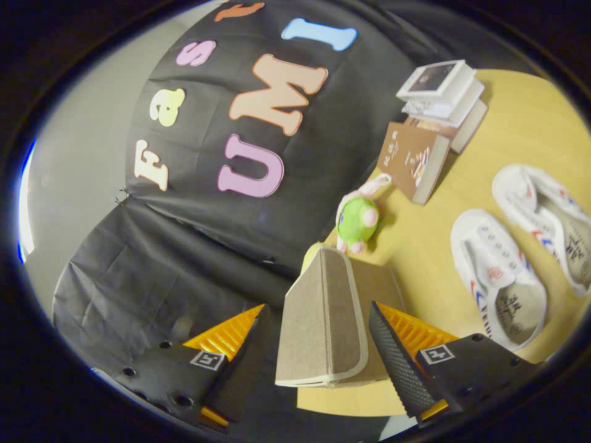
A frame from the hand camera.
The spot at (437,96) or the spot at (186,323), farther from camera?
the spot at (186,323)
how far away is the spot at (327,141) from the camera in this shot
75.4 centimetres
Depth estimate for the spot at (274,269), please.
105.4 centimetres
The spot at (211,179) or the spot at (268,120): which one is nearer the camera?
the spot at (268,120)
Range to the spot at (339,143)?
75.3 centimetres
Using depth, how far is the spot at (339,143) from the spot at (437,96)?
51.9 centimetres
